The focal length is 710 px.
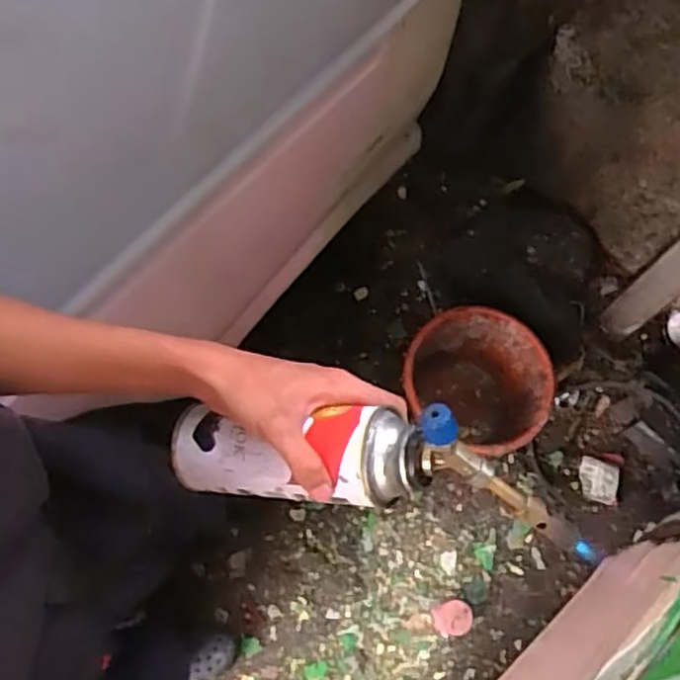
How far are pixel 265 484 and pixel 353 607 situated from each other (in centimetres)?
95.0

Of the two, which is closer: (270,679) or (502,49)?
(502,49)

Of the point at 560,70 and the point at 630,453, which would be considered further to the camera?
the point at 630,453

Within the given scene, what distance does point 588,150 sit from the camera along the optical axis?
4.406 feet

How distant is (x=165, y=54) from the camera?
61.4 centimetres

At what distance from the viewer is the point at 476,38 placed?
1.16m

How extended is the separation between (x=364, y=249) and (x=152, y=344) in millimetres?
1131

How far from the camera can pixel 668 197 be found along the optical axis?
1276 millimetres

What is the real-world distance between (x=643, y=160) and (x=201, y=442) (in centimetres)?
106.9

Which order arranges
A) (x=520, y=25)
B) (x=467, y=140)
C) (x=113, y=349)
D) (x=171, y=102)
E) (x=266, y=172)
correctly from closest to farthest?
(x=113, y=349)
(x=171, y=102)
(x=266, y=172)
(x=520, y=25)
(x=467, y=140)

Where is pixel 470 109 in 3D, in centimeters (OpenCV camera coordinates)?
(24.4, -43.0, 131.5)

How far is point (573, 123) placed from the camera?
1.31 m

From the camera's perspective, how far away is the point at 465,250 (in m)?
1.48

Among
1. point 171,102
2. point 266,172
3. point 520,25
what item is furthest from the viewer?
point 520,25

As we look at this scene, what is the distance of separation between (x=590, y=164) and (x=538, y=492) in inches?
25.95

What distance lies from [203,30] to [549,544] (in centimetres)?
115.1

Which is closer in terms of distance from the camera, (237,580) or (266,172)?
(266,172)

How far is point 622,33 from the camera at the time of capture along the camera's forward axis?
108.7 centimetres

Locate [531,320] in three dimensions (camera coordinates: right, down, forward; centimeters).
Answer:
(38.9, -3.9, 143.6)

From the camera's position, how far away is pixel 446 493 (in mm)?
1416

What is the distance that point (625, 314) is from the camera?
1.41 m

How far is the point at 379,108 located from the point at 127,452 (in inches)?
20.56

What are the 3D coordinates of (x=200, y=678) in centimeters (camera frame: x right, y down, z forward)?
(-25.2, 61.0, 127.4)
